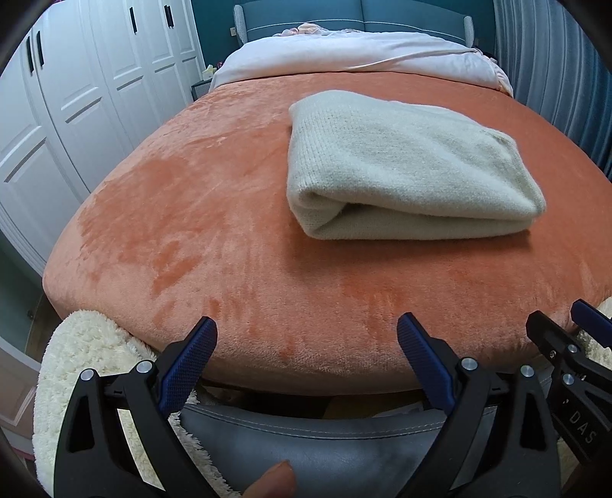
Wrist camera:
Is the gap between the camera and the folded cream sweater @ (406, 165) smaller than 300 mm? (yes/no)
yes
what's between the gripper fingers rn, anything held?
nothing held
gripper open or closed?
open
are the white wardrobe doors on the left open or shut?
The wardrobe doors are shut.
